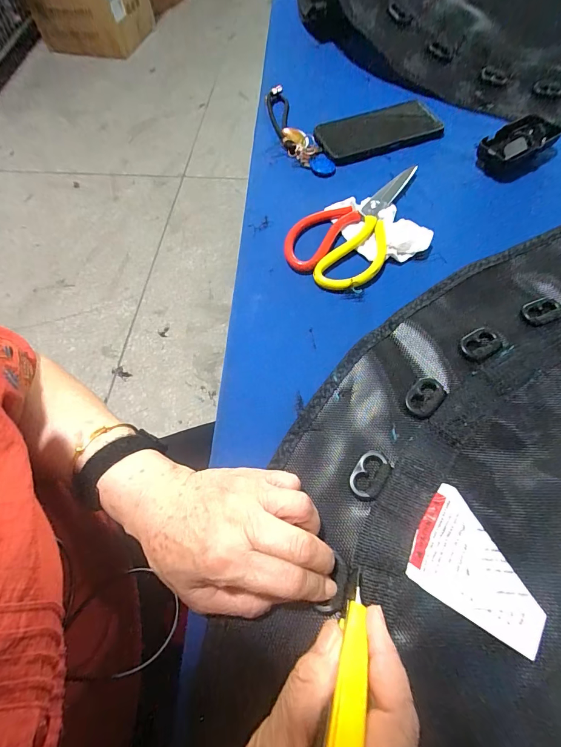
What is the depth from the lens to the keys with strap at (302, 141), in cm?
48.7
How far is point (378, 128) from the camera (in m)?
0.47
